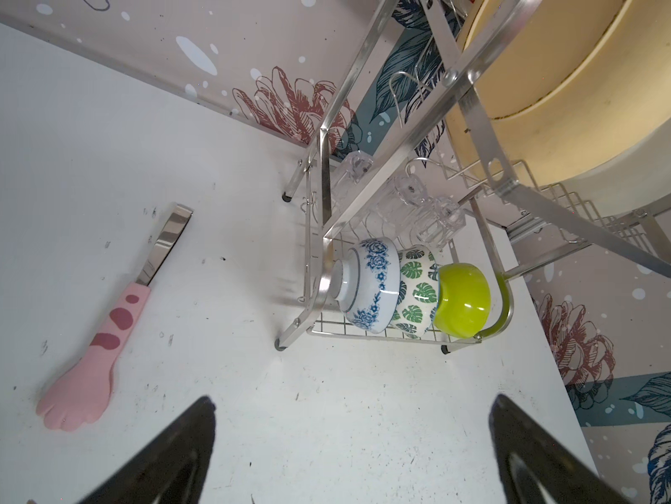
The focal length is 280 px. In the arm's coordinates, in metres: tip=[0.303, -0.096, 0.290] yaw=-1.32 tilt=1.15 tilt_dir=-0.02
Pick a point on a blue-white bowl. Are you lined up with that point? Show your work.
Blue-white bowl: pixel (365, 279)
Spot straight below the gripper: (209, 442)
Gap right in the picture ≈ 0.106 m
Gap up in the picture ≈ 0.141 m
Picture right, in the arm's axes = (cos(yaw), sin(yaw)) = (cos(-1.32), sin(-1.32)) = (0.248, -0.969)
Picture up, in the arm's axes = (-sin(yaw), cos(yaw)) = (0.969, 0.248)
Move = gap right * picture right + gap up * picture up = 0.106 * (0.248, -0.969) + 0.141 * (0.969, 0.248) = (0.163, -0.068) m
New position = tip + move = (0.303, -0.096) + (0.163, -0.068) = (0.466, -0.164) m
Length of the move = sqrt(0.163^2 + (-0.068)^2) = 0.177 m
Lined up (within 0.02 m)? 0.177 >= 0.02, so no
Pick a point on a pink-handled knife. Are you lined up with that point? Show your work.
Pink-handled knife: pixel (74, 401)
Spot straight below the gripper: (209, 442)
Gap right in the picture ≈ -0.117 m
Gap up in the picture ≈ 0.025 m
Picture right, in the arm's axes = (cos(yaw), sin(yaw)) = (cos(-1.32), sin(-1.32)) = (0.248, -0.969)
Picture up, in the arm's axes = (-sin(yaw), cos(yaw)) = (0.969, 0.248)
Move = gap right * picture right + gap up * picture up = -0.117 * (0.248, -0.969) + 0.025 * (0.969, 0.248) = (-0.005, 0.120) m
New position = tip + move = (0.303, -0.096) + (-0.005, 0.120) = (0.298, 0.024) m
Length of the move = sqrt((-0.005)^2 + 0.120^2) = 0.120 m
Lined up (within 0.02 m)? 0.120 >= 0.02, so no
